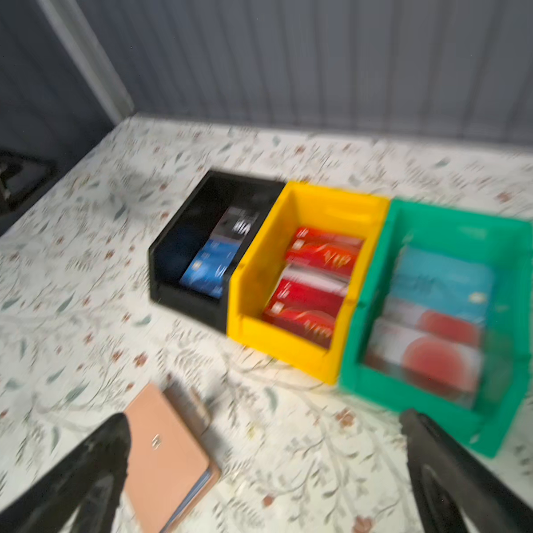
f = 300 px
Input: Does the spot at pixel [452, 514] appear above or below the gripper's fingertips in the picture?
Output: The spot at pixel [452, 514] appears below the gripper's fingertips in the picture.
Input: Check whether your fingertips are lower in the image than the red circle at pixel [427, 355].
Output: Yes.
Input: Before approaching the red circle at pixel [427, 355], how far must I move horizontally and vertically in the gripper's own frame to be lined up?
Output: Aligning the claw with the red circle at pixel [427, 355] in the tool frame takes 14.0 centimetres right and 10.6 centimetres down.
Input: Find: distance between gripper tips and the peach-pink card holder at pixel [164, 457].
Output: The peach-pink card holder at pixel [164, 457] is 24.2 centimetres away.
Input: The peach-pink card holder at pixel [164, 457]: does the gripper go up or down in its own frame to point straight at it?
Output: In the gripper's own frame, pointing straight at the peach-pink card holder at pixel [164, 457] requires the gripper to move down.
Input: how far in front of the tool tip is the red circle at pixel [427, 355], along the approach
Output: Still 14.7 centimetres.
